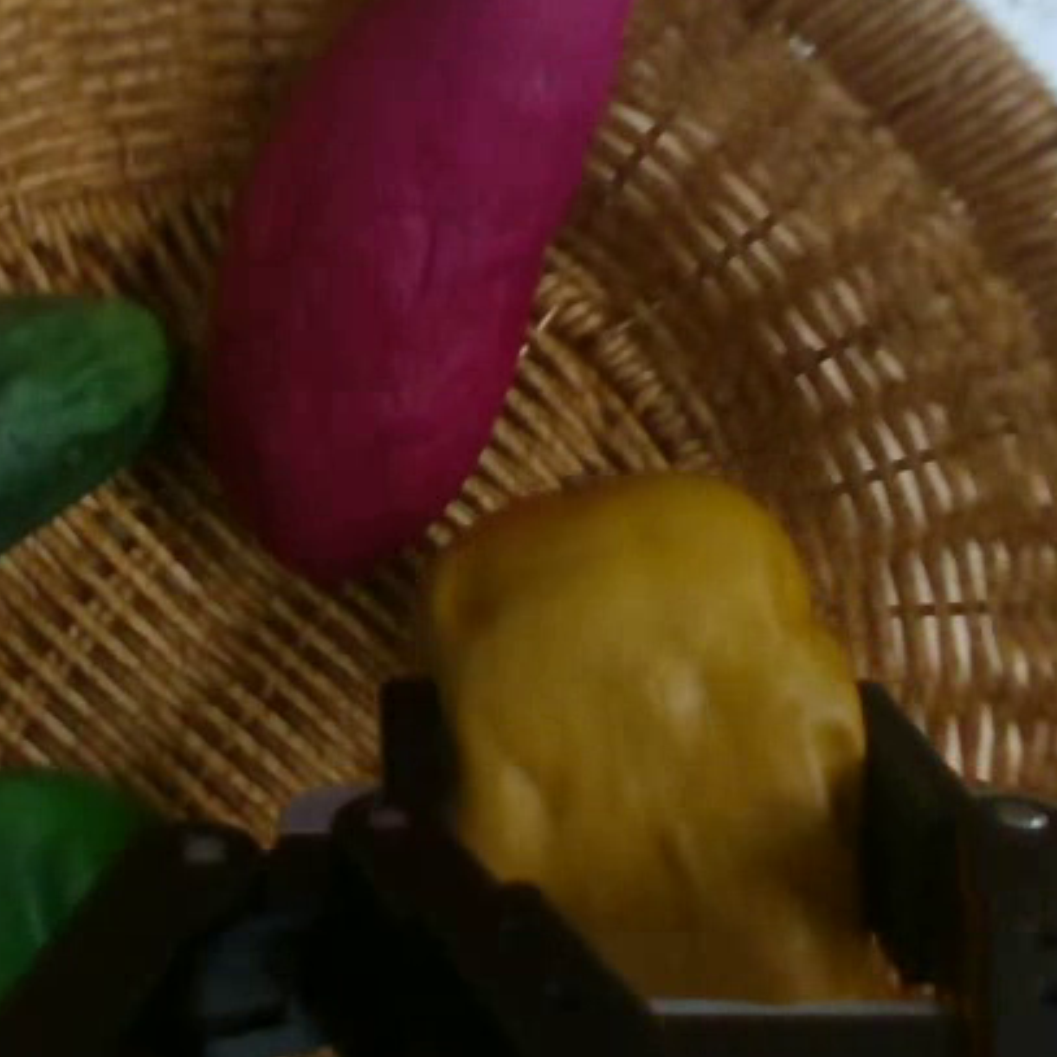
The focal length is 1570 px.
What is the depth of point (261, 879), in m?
0.132
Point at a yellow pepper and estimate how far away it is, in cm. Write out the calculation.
Position in the image: (658, 733)
Edges: (458, 788), (863, 720)
Size in pixels = sqrt((863 - 458)^2 + (788 - 720)^2) = 411 px
Physical size ≈ 4.2 cm
Distance from the camera = focal length * physical size / size in pixels = 1570 * 4.2 / 411 = 16.0 cm
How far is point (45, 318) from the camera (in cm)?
22.5
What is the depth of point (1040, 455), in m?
0.222
